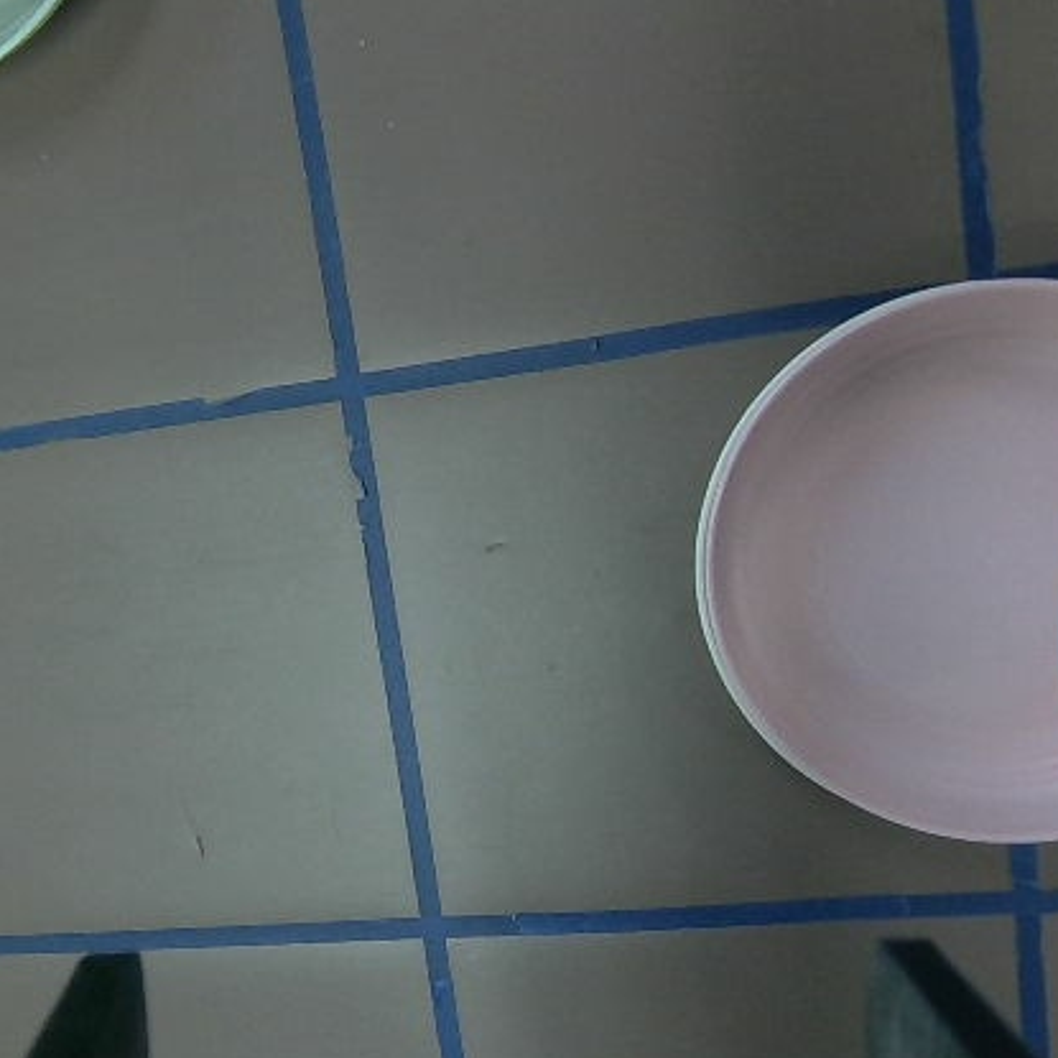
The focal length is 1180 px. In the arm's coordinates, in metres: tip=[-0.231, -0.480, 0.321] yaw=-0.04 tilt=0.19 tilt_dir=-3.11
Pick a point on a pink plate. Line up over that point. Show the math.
Pink plate: at (901, 493)
Where the gripper would land: (600, 583)
Error right in the image ≈ 0.113 m
Error up in the image ≈ 0.037 m
Image right, in the arm's axes = (cos(yaw), sin(yaw)) = (cos(-0.04), sin(-0.04)) = (0.999, -0.040)
Image up, in the arm's axes = (-sin(yaw), cos(yaw)) = (0.040, 0.999)
Move = error right * image right + error up * image up = 0.113 * (0.999, -0.040) + 0.037 * (0.040, 0.999) = (0.114, 0.032) m
Goal = tip + move = (-0.231, -0.480) + (0.114, 0.032) = (-0.117, -0.448) m
Length of the move = sqrt(0.114^2 + 0.032^2) = 0.118 m
Lined up before moving (within 0.02 m)? 0.118 >= 0.02, so no
